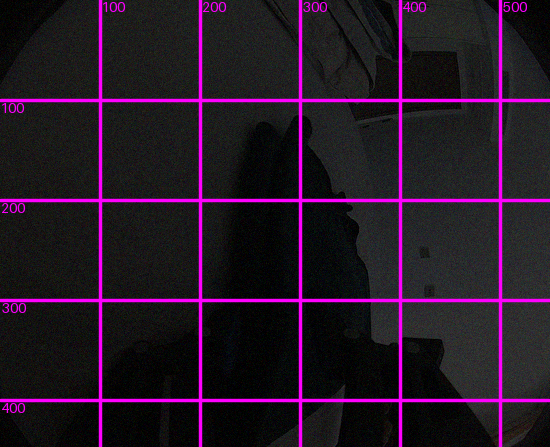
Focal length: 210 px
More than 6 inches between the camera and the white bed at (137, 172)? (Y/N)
N
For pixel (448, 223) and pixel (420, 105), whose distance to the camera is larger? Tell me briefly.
Between pixel (448, 223) and pixel (420, 105), the greater distance from the camera belongs to pixel (420, 105).
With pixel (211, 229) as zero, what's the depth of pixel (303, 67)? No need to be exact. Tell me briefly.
Depth-wise, pixel (303, 67) exceeds pixel (211, 229) by 8 inches.
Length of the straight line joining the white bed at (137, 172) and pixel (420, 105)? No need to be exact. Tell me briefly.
The vector from the white bed at (137, 172) to pixel (420, 105) has a length of 125 inches.
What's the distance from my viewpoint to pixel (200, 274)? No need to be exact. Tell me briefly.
Measured from the camera, pixel (200, 274) is 4 inches away.
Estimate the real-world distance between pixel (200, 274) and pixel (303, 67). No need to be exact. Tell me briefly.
The 3D distance between pixel (200, 274) and pixel (303, 67) comes to 16 inches.
